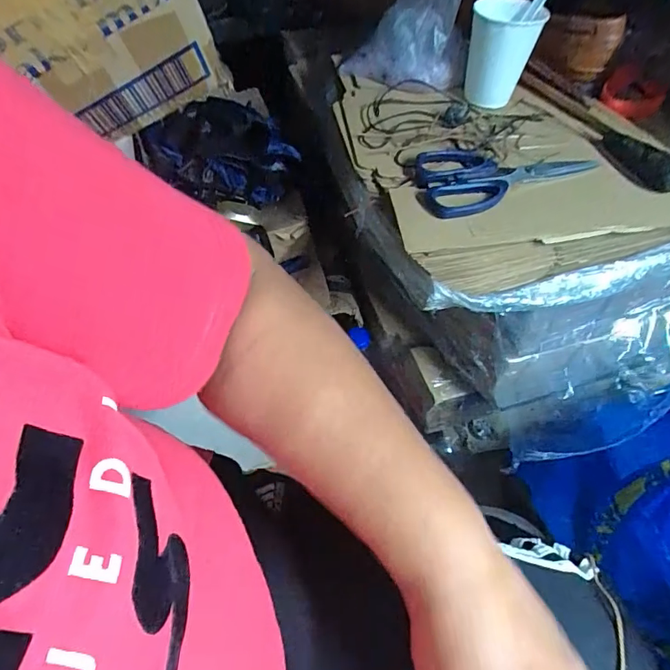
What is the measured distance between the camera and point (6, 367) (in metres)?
0.13

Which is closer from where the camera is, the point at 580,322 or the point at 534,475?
the point at 580,322

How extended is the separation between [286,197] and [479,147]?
9.17 inches

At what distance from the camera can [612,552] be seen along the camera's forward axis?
54.2 centimetres

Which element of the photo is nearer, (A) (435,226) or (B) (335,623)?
(B) (335,623)

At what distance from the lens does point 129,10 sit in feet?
1.20

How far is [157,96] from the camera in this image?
1.437 feet

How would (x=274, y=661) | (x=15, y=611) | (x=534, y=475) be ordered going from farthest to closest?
1. (x=534, y=475)
2. (x=274, y=661)
3. (x=15, y=611)

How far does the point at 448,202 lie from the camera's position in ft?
1.44

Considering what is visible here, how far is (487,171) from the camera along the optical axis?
0.46m

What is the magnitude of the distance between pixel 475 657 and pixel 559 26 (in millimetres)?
543

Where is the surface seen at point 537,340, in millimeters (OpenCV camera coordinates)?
(206, 6, 489)

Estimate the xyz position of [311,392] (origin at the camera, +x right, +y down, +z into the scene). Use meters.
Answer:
(-0.012, 0.030, 0.251)

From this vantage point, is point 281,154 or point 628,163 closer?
point 628,163

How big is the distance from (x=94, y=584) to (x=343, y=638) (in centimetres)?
21.0

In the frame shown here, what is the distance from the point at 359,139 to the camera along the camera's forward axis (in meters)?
0.49

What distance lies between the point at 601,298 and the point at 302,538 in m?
0.34

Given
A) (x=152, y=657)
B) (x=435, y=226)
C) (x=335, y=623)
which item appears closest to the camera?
(x=152, y=657)

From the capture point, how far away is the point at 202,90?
1.552 ft

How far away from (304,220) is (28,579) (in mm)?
471

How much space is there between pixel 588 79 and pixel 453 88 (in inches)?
5.65

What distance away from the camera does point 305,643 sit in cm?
29.8

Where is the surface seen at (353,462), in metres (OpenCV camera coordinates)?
(0.009, 0.064, 0.241)
